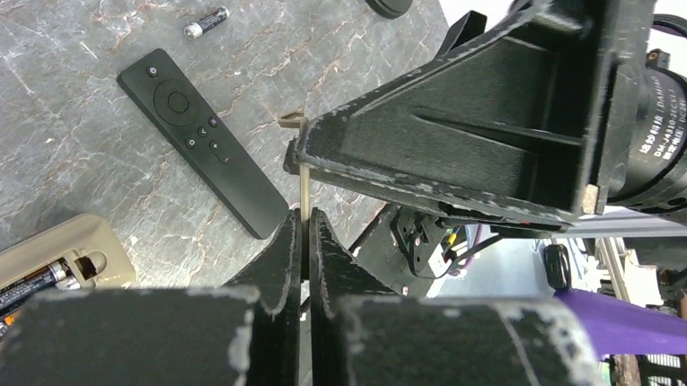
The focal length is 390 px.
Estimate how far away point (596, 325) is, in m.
0.68
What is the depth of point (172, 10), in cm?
27.8
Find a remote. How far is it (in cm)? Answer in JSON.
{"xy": [154, 81], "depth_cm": 24.6}
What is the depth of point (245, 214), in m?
0.28
